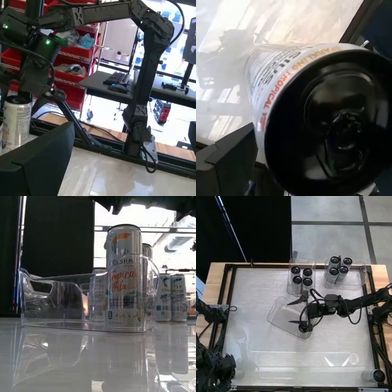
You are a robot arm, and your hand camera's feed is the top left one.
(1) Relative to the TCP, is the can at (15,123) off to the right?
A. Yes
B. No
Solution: B.
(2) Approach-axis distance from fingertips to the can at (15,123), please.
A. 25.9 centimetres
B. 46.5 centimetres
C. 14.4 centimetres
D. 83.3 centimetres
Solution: A.
